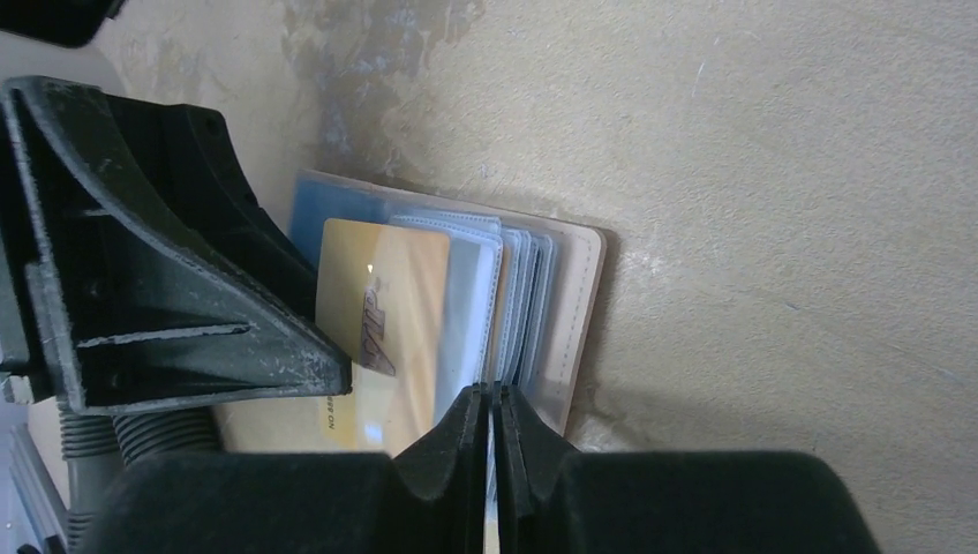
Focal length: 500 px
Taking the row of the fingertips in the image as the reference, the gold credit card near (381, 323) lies above it.
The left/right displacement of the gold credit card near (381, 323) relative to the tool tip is 4 centimeters to the left.
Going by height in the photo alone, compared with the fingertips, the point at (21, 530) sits lower.
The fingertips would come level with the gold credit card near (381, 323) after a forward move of 4 centimeters.
